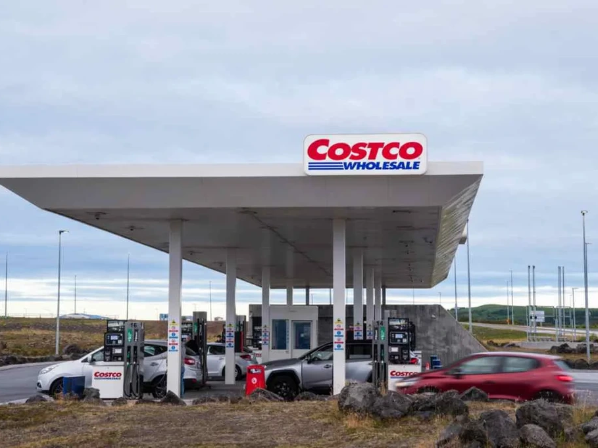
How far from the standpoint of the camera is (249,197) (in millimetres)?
19102

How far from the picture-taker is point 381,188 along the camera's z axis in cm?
1872

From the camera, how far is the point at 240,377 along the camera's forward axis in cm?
3083

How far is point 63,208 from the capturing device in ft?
65.1

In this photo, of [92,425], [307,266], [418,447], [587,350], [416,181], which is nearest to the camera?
[418,447]

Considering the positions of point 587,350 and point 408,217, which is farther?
point 587,350

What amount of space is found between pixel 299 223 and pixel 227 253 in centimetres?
789

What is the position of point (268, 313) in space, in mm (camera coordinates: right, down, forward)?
(-1205, 3500, 32711)

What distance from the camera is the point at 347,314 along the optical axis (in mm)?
44268

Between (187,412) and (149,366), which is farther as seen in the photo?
(149,366)

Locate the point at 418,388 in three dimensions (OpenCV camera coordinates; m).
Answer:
(2.53, 3.50, 17.83)

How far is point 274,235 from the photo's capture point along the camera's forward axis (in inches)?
1031

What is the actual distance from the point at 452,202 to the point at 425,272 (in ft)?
81.2

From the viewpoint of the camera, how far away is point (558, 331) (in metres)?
78.4

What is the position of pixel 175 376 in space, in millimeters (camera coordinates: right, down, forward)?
(-3135, 3878, 21261)

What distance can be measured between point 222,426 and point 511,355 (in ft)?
21.8

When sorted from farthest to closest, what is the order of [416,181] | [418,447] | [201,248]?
[201,248] → [416,181] → [418,447]

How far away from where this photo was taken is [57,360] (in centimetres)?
4532

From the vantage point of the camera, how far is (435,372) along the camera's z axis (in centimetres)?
1799

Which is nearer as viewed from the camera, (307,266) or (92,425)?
(92,425)

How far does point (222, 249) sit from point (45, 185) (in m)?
12.8

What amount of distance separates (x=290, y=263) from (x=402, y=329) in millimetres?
16560

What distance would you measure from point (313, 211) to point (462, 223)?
710cm
